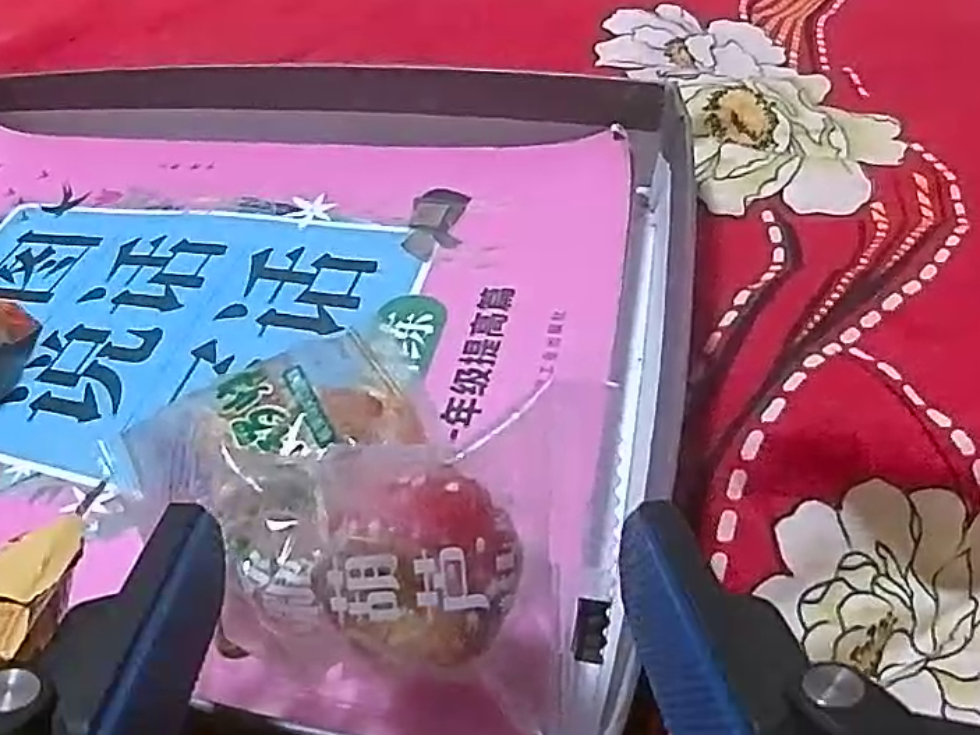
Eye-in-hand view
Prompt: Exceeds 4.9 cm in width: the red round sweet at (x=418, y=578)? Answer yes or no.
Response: no

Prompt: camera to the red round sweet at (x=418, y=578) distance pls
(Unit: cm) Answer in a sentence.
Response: Relative to the camera, the red round sweet at (x=418, y=578) sits at a depth of 11.1 cm.

